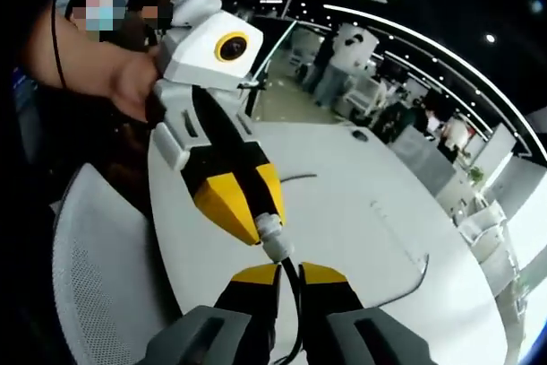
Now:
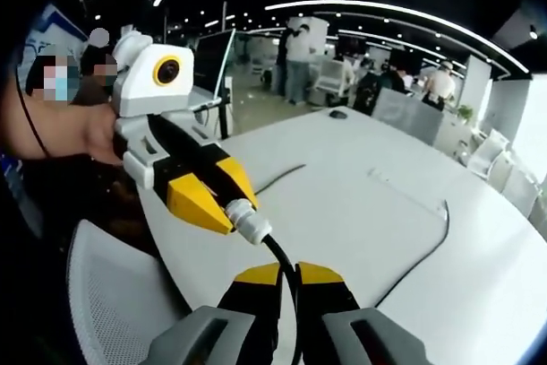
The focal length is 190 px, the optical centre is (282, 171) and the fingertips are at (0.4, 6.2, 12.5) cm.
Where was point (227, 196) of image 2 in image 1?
[260, 208]
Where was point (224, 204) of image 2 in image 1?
[255, 214]
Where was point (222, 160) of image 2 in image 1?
[262, 165]
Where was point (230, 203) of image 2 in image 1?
[261, 215]
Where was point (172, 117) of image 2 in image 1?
[218, 97]
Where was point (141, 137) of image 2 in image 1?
[181, 110]
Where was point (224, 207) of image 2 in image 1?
[254, 218]
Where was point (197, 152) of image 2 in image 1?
[239, 149]
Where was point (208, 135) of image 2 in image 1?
[251, 131]
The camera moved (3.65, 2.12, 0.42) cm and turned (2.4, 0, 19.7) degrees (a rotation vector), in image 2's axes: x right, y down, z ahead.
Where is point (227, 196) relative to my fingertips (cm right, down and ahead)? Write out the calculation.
Match in image 1: (260, 208)
Lens distortion: small
Without the rotation = (260, 208) rotated by (-2.4, 0, -19.7) degrees = (275, 222)
Shift in x = 275 - 227 = 48 px
Pixels from centre = 275 - 282 = -7 px
Depth = (focal length * move right - pixels from centre * move ahead) / shift = (190 * 3.65 - (-7) * 0.42) / 48 = (693.5 - (-2.94)) / 48 = 696.44 / 48 = 14.5 cm
Right of the camera ~ -4.4 cm
Down from the camera ~ 2.0 cm
From the fingertips = (right, down, depth) - fingertips = (-4.4, 2.0, 14.5) - (0.4, 6.2, 12.5) = (-4.8, -4.2, 2.0) cm
Between the fingers? no
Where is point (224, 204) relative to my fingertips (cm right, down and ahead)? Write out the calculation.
Match in image 1: (255, 214)
Lens distortion: small
Without the rotation = (255, 214) rotated by (-2.4, 0, -19.7) degrees = (272, 229)
Shift in x = 272 - 224 = 48 px
Pixels from centre = 272 - 282 = -10 px
Depth = (focal length * move right - pixels from centre * move ahead) / shift = (190 * 3.65 - (-10) * 0.42) / 48 = (693.5 - (-4.2)) / 48 = 697.7 / 48 = 14.5 cm
Right of the camera ~ -4.7 cm
Down from the camera ~ 2.6 cm
From the fingertips = (right, down, depth) - fingertips = (-4.7, 2.6, 14.5) - (0.4, 6.2, 12.5) = (-5.1, -3.6, 2.0) cm
Between the fingers? no
